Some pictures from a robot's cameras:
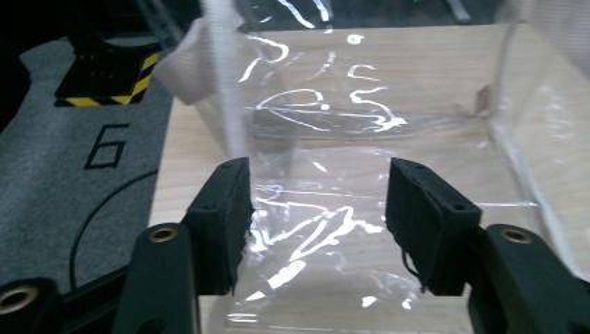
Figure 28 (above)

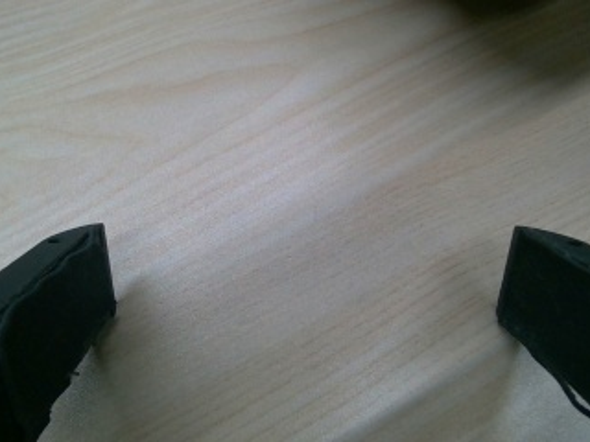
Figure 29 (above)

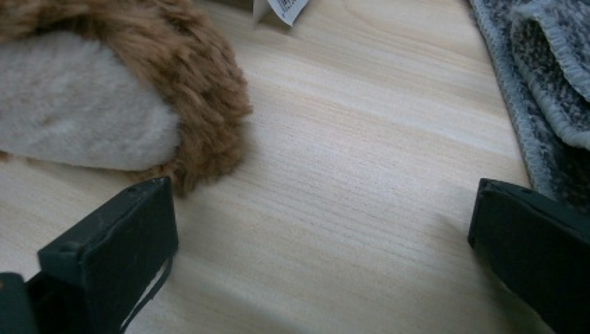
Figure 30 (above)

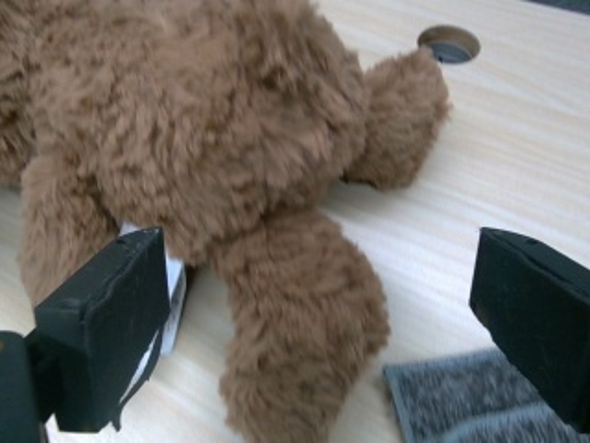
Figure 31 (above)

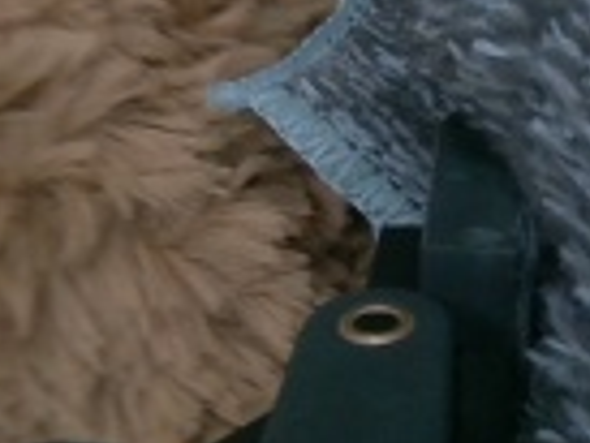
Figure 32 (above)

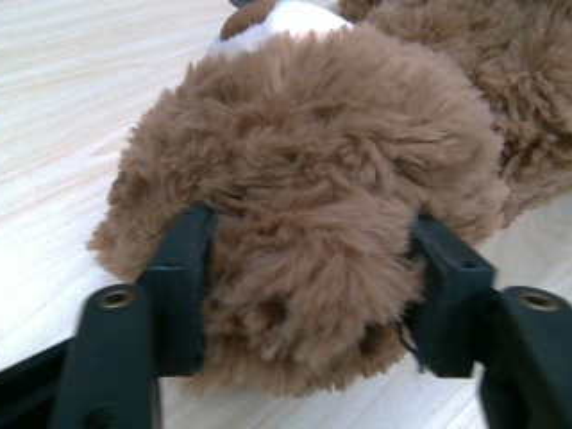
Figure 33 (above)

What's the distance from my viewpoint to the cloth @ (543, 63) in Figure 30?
approximately 11.0 centimetres
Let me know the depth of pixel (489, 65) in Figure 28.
approximately 35.8 centimetres
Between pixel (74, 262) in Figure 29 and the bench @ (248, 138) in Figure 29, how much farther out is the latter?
approximately 4.9 centimetres
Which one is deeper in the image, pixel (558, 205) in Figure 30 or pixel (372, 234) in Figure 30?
pixel (372, 234) in Figure 30
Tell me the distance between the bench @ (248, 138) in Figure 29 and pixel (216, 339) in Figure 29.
approximately 5.9 centimetres
